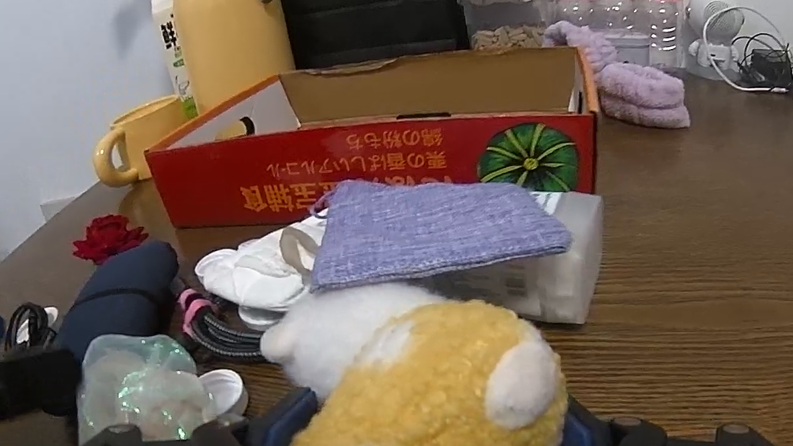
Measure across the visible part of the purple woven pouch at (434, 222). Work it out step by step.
Physical span ≈ 9.6 cm
Endpoints: (323, 237), (542, 209)
Apparent span = √((542 − 323)² + (237 − 209)²) = 221 px
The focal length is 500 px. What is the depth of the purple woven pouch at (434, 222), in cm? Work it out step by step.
Distance from the camera = focal length × physical span ÷ apparent span = 500 × 9.6 ÷ 221 = 21.7 cm
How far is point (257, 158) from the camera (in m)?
0.321
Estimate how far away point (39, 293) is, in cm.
34.2
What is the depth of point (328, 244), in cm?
21.0
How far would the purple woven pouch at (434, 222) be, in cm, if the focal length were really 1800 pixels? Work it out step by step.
Distance from the camera = focal length × physical span ÷ apparent span = 1800 × 9.6 ÷ 221 = 78.2 cm
